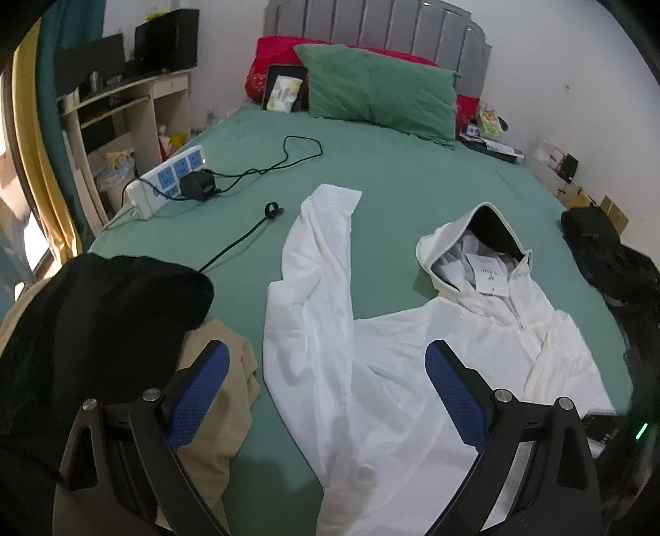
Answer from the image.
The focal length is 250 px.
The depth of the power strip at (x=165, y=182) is 372 mm.
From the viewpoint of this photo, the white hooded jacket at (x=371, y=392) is 214 mm away.
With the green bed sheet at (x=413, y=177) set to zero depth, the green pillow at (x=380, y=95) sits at 237 mm.
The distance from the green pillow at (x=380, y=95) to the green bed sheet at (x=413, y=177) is 513 mm.
